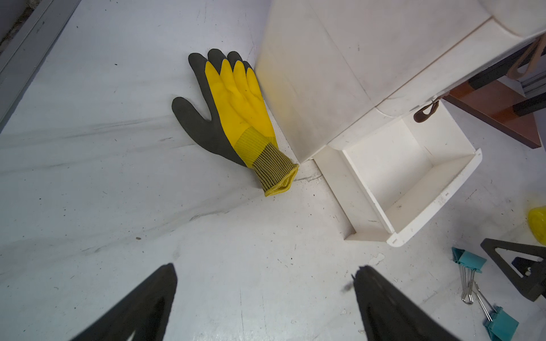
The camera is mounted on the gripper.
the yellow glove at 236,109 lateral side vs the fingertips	left
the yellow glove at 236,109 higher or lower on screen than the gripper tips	higher
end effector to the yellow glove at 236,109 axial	0.22m
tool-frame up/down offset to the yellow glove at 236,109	up: 0.03m
